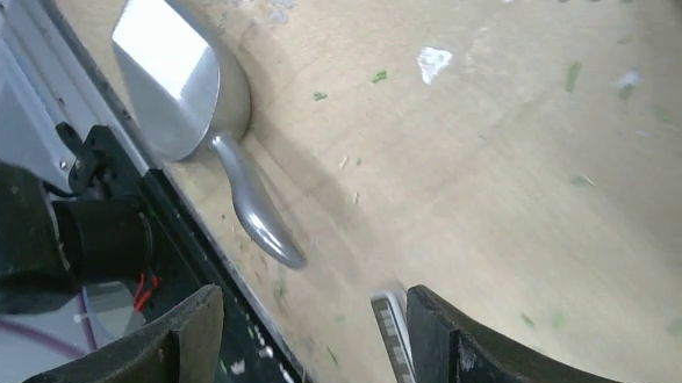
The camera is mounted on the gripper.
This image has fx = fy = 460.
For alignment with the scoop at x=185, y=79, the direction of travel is left.
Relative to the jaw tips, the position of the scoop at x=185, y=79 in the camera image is higher.
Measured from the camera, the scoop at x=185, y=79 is 274 millimeters away.
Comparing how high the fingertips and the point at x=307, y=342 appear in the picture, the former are higher.
